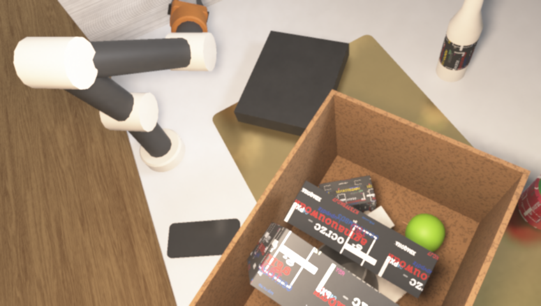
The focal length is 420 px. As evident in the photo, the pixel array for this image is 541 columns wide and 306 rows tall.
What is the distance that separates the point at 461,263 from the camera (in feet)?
2.349

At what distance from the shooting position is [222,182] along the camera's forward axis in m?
0.879

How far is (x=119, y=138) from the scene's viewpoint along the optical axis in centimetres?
188.7

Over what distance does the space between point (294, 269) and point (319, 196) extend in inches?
7.66

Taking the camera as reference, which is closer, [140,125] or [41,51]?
[41,51]

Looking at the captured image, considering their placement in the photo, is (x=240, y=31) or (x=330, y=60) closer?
(x=330, y=60)

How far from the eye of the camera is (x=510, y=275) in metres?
0.709

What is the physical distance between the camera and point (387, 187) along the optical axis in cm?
81.1

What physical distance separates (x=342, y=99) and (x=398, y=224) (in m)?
0.269

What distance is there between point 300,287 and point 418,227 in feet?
1.263

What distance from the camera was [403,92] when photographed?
2.963 feet

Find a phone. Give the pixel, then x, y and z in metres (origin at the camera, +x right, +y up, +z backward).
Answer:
(201,238), at (-0.135, -0.166, -0.822)

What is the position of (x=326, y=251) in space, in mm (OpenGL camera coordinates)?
(91, -160, -683)

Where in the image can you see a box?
[353, 192]

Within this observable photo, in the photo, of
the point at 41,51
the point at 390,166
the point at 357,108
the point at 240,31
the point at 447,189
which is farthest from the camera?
the point at 240,31

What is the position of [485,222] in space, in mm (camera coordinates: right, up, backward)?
(347, -113, -682)

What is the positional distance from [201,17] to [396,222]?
55.2 centimetres

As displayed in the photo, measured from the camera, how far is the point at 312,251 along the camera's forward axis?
392mm

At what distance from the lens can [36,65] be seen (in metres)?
0.561
